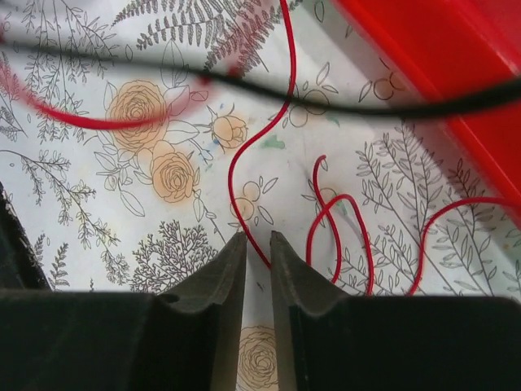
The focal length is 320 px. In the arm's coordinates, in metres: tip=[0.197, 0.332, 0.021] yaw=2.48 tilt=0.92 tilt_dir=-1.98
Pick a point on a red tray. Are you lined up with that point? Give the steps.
Red tray: pixel (454, 48)
Going straight down, the gripper lands at: (262, 238)
Gap right in the image: about 0.073 m
Gap up in the image: about 0.063 m
Image right, in the arm's axes = (cos(yaw), sin(yaw)) = (cos(2.48), sin(2.48)) = (-0.789, 0.614)
Image up, in the arm's axes = (-sin(yaw), cos(yaw)) = (-0.614, -0.789)
Move = gap right * image right + gap up * image up = 0.073 * (-0.789, 0.614) + 0.063 * (-0.614, -0.789) = (-0.096, -0.005) m
Target = tip + move = (0.197, 0.332) + (-0.096, -0.005) = (0.101, 0.327) m
Distance to move = sqrt((-0.096)^2 + (-0.005)^2) = 0.096 m
Lined up (within 0.02 m)? 0.096 >= 0.02, so no
